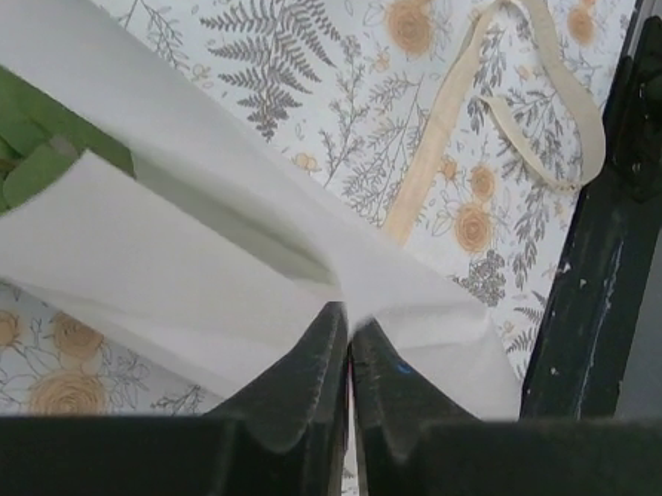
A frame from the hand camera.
### Which one is closer to the lens, the surface at (557, 101) or the surface at (0, 382), in this image?
The surface at (0, 382).

### How far do you reckon the surface at (557, 101) is from the surface at (0, 382) in millimetres?
505 millimeters.

### Where along the depth axis is the surface at (529, 238), counting from the camera in millimetres?
517 millimeters.

